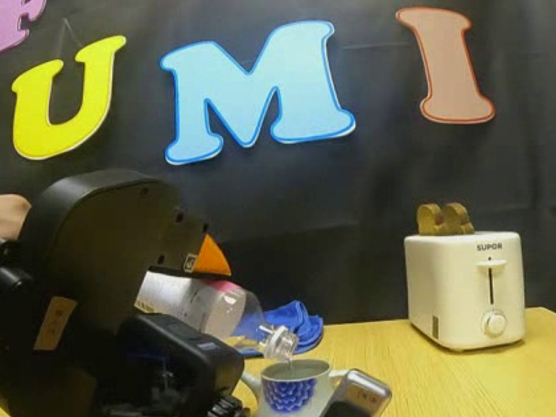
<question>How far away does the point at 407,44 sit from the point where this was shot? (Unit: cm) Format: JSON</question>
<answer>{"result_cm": 76.9}</answer>
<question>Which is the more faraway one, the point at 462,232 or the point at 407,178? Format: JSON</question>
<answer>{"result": "point at 407,178"}</answer>
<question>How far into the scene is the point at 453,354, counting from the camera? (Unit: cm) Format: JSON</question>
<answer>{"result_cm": 47.1}</answer>
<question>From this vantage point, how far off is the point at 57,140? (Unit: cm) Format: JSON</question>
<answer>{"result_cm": 80.3}</answer>
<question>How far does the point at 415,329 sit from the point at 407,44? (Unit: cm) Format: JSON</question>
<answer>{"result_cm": 62.1}</answer>
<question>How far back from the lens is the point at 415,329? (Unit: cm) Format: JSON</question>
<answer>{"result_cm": 63.3}</answer>
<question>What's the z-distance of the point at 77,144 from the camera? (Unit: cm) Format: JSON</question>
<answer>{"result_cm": 79.8}</answer>
